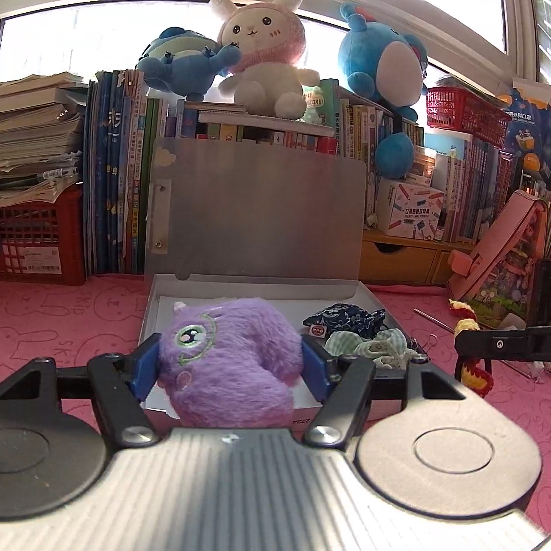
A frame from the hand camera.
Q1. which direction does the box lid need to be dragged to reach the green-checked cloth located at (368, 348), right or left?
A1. Right

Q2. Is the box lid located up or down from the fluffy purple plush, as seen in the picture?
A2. Up

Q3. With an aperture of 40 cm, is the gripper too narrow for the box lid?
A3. Nope

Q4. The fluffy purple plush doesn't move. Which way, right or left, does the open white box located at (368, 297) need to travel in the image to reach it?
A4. Left

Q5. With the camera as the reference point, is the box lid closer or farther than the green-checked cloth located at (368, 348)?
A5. Farther

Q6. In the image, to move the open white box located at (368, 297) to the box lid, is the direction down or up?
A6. Up

